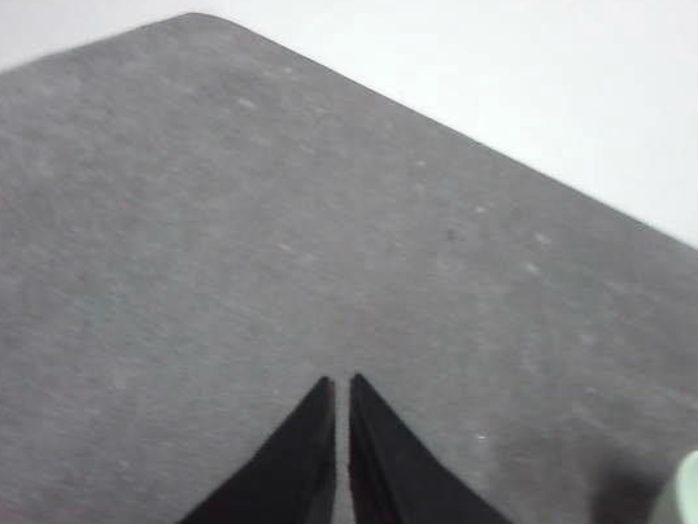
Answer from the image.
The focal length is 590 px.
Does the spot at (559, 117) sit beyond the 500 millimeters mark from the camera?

Yes

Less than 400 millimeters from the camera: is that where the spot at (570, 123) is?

No

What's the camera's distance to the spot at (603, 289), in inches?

Maybe 20.8 inches.

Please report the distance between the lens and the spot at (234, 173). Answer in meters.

0.421 meters, roughly.

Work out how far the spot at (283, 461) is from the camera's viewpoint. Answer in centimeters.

I'd estimate 8.7 centimeters.

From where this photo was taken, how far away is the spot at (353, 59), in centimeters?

Approximately 70.4 centimeters.

